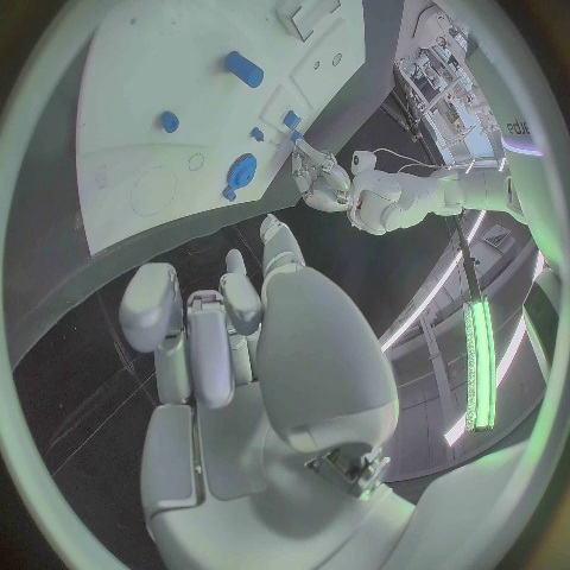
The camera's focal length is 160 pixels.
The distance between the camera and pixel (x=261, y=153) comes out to 26.5 cm.
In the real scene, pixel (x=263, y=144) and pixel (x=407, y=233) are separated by 110.8 cm, point to point.
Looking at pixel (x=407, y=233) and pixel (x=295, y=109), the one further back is pixel (x=407, y=233).
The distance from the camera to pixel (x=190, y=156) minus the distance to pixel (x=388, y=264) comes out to -79.0 cm.
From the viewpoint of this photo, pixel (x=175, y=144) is 12.5 cm away.
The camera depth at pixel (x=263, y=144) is 24.4 cm.
